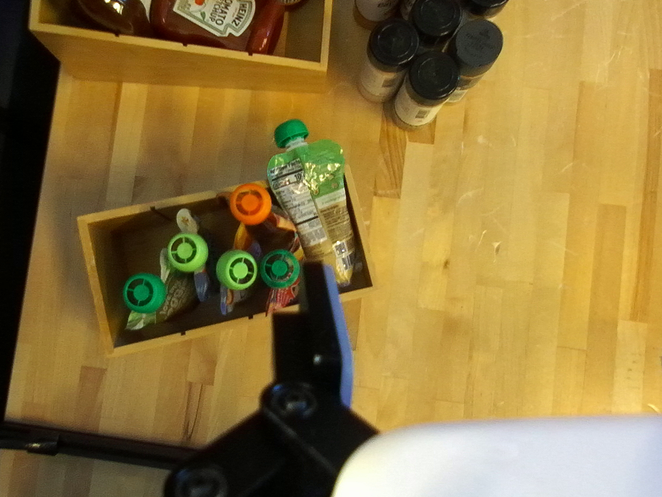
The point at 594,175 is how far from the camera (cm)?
67.3 centimeters
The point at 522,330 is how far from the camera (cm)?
65.4 centimeters
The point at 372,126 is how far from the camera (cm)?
66.4 centimeters
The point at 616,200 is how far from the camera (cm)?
67.2 centimeters
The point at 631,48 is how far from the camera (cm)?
68.8 centimeters
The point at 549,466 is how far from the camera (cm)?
8.0 centimeters
